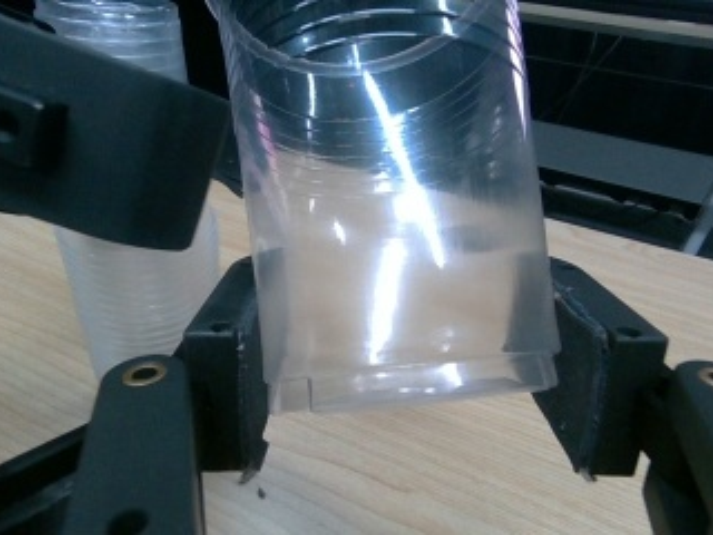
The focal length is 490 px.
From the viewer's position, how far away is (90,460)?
0.051m

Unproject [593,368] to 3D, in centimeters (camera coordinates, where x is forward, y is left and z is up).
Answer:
(7.4, -3.6, -1.5)

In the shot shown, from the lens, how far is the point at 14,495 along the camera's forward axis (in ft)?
0.199

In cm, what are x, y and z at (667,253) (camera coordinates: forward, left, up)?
(45.1, -28.9, 1.3)

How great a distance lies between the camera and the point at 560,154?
159.8cm

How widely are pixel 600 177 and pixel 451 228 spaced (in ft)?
5.667

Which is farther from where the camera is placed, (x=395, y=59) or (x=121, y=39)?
(x=121, y=39)

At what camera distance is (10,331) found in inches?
11.14

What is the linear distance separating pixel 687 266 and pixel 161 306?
0.440 meters

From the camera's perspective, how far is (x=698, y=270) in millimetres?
427

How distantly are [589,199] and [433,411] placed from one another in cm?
202.4

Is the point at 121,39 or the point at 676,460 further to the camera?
the point at 121,39

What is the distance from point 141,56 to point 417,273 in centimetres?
16.1

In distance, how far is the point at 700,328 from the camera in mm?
355

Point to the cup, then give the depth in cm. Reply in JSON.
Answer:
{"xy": [393, 224], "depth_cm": 7.1}

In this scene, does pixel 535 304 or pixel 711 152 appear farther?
pixel 711 152

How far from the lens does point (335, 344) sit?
0.070 m

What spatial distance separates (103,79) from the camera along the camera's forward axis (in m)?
0.055
